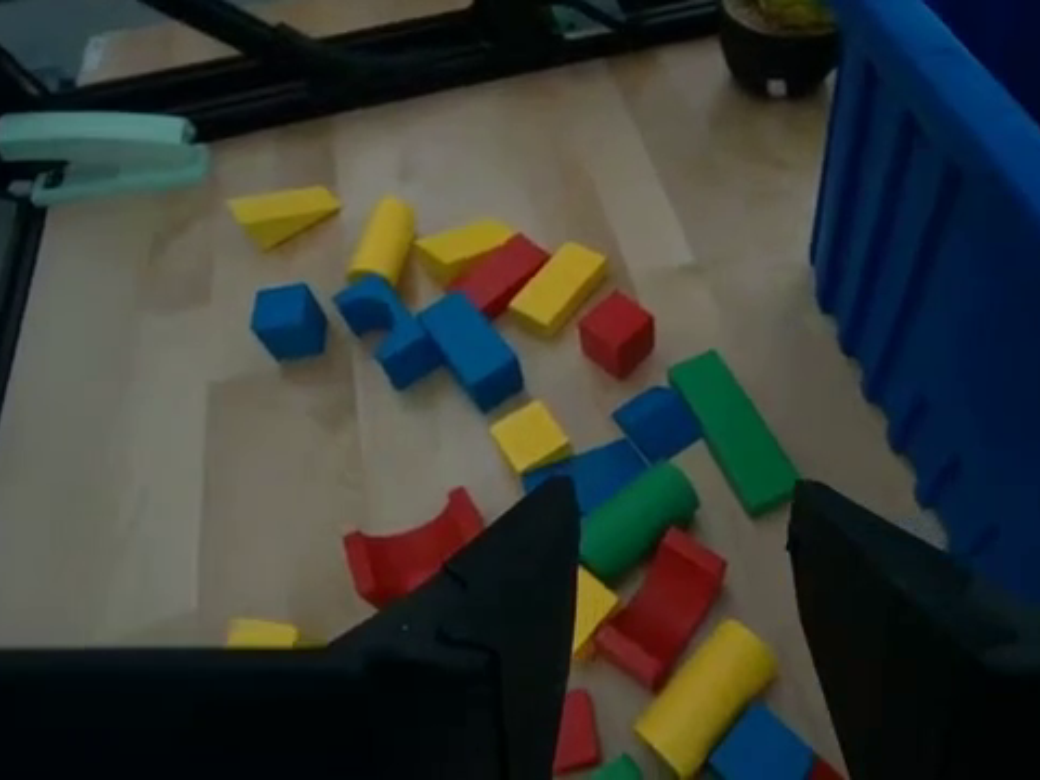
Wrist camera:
Q: To nest the yellow block at pixel (544,304) onto the blue block at pixel (284,323), which horizontal direction must the yellow block at pixel (544,304) move as the camera sees it: left or right?
[A] left
[B] right
A: A
Q: Asked to hand over the left-hand one of the two as seen in the picture, which would you give, the blue block at pixel (284,323) or the green block at pixel (757,464)?
[A] the green block
[B] the blue block
A: B
Q: If the yellow block at pixel (544,304) were moved halfway toward the yellow cylinder at pixel (726,672), would it then be left of the yellow cylinder at pixel (726,672) in the camera's view?
[A] no
[B] yes
A: B
Q: To reach the yellow cylinder at pixel (726,672) from the image centre, should the gripper move away from or towards the image's right edge?
[A] towards
[B] away from
A: A
Q: Imagine wiping the image blank with a sideways stroke beginning at the left border. Does the green block at pixel (757,464) vanish ahead of the centre point?
[A] yes
[B] no
A: B
Q: Viewing this photo on a small screen that starts at the top and scrolls down, which of the yellow block at pixel (544,304) or the green block at pixel (757,464) comes into view first?
[A] the green block
[B] the yellow block
A: B
